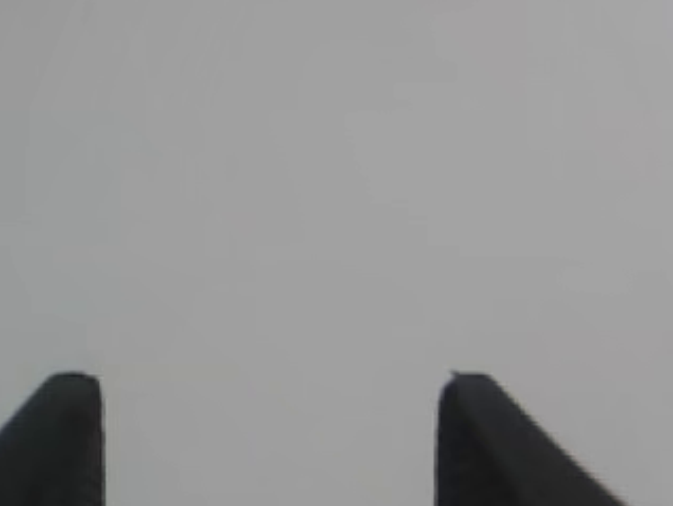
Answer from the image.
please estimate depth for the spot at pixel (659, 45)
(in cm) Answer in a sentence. Seen from the camera, the spot at pixel (659, 45) lies at a depth of 68.6 cm.
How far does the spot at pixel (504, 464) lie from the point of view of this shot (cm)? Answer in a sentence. The distance from the camera to the spot at pixel (504, 464) is 9.8 cm.
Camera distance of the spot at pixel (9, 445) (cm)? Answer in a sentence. The estimated depth of the spot at pixel (9, 445) from the camera is 9.8 cm.
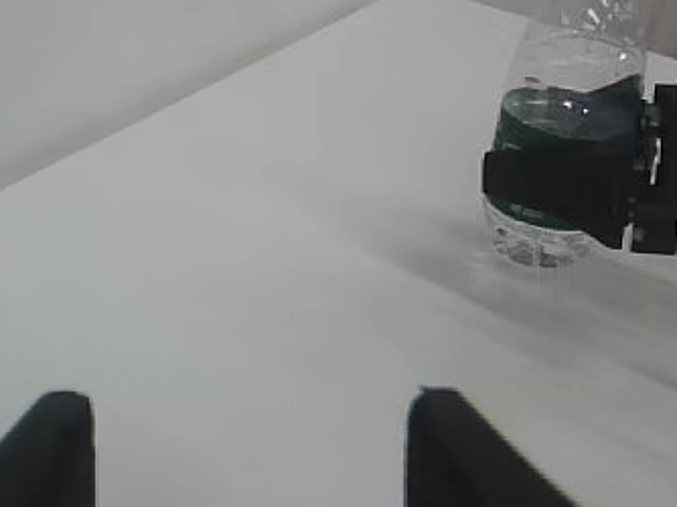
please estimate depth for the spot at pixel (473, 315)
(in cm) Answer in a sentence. Seen from the camera, the spot at pixel (473, 315) lies at a depth of 52.8 cm.
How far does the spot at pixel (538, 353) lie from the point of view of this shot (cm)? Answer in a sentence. The distance from the camera to the spot at pixel (538, 353) is 50.9 cm.
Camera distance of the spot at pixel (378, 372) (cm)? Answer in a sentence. The estimated depth of the spot at pixel (378, 372) from the camera is 48.2 cm.
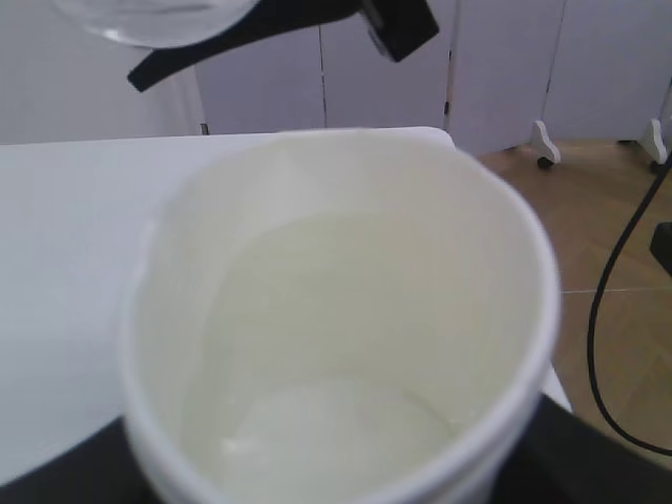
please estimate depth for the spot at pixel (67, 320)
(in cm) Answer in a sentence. Seen from the camera, the spot at pixel (67, 320) lies at a depth of 34.0 cm.
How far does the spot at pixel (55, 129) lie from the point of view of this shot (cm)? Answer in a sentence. The distance from the camera to the spot at pixel (55, 129) is 84.3 cm.
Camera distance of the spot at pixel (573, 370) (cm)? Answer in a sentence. The estimated depth of the spot at pixel (573, 370) from the camera is 122.8 cm.
